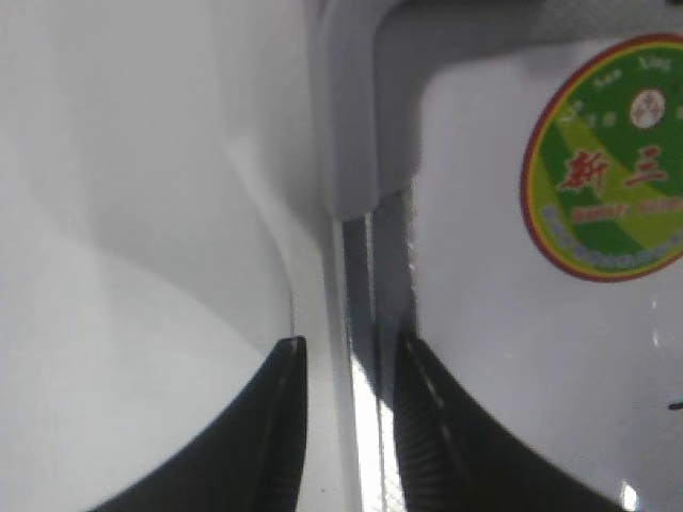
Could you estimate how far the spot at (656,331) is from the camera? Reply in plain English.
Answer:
5.4 in from the camera.
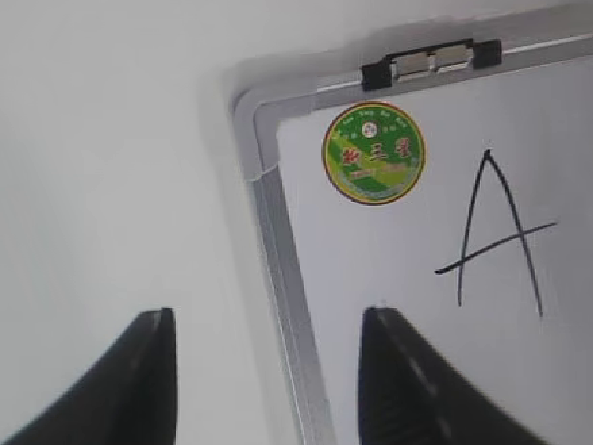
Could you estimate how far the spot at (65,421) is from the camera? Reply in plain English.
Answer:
3.2 in from the camera.
